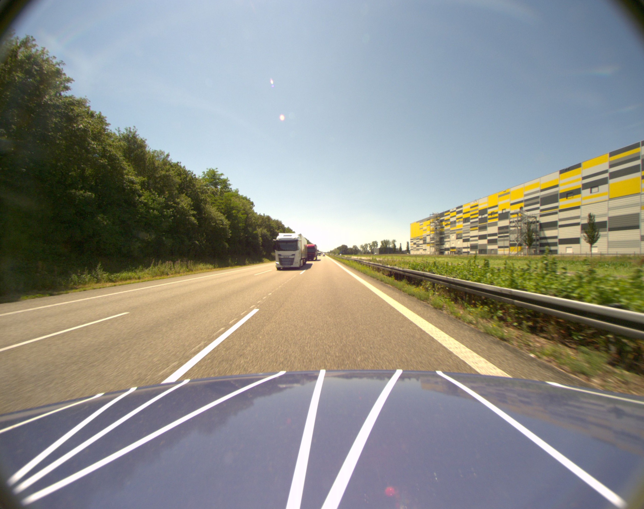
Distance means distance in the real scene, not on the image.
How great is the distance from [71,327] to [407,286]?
11.1 metres

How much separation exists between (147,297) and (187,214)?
22.4 meters

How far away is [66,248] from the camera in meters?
17.0

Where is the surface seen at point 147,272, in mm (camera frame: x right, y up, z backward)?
(-14933, -1302, -19273)

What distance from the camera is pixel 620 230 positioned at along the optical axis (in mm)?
58980

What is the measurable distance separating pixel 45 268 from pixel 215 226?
69.4 feet

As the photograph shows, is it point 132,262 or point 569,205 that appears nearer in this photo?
point 132,262

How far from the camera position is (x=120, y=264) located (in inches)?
739

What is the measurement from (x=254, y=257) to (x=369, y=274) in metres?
43.1

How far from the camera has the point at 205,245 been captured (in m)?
31.5

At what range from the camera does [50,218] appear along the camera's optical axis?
13902 millimetres

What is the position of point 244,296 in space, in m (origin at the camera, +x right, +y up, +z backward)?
(-3.21, -1.62, -9.20)

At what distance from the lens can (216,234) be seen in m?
36.2

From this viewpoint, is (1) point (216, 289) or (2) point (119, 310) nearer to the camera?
(2) point (119, 310)

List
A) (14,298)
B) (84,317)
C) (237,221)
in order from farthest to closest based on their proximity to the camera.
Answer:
(237,221), (14,298), (84,317)

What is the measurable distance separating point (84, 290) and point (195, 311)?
1078 centimetres

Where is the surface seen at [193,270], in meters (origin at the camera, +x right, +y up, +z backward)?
(-14.59, -1.47, -25.51)

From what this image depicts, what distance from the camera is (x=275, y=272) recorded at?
2118 centimetres

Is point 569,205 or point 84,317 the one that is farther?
point 569,205

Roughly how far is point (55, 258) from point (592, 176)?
360 ft

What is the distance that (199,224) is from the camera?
109 ft

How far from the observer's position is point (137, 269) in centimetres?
1938

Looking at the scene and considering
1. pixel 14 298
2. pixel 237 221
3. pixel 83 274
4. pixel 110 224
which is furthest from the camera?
pixel 237 221
